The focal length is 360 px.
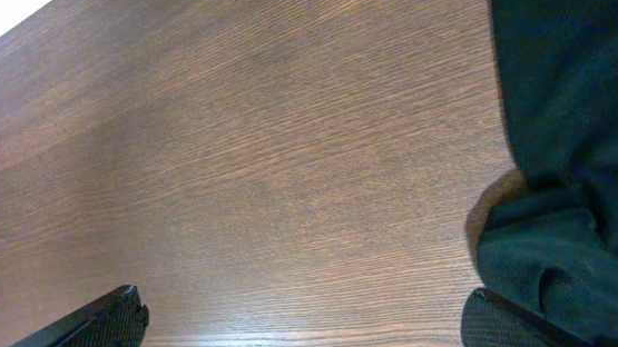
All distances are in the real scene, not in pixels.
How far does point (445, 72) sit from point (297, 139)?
0.12 meters

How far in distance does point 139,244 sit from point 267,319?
0.521 ft

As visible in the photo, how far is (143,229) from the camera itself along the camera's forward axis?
372 mm

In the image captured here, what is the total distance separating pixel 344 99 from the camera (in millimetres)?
285

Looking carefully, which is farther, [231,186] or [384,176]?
[231,186]

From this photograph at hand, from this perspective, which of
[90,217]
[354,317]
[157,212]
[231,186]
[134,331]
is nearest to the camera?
[134,331]

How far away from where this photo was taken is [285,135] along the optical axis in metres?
0.31

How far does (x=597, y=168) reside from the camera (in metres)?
0.23

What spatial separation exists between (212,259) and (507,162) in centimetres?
26.4

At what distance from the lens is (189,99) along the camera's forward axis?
336 millimetres

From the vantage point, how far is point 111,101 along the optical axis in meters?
0.37

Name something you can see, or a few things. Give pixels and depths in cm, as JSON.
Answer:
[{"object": "long black garment", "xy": [574, 141], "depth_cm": 23.0}]

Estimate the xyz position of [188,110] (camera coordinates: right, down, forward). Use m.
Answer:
(-0.113, -0.059, 0.337)

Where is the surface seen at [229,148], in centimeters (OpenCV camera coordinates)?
(-7.1, -2.3, 32.6)

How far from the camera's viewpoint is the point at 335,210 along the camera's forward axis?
0.30 metres

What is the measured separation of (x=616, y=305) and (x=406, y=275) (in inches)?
5.00

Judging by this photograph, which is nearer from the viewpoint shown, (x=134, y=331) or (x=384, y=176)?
(x=134, y=331)

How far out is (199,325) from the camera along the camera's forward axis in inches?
14.10
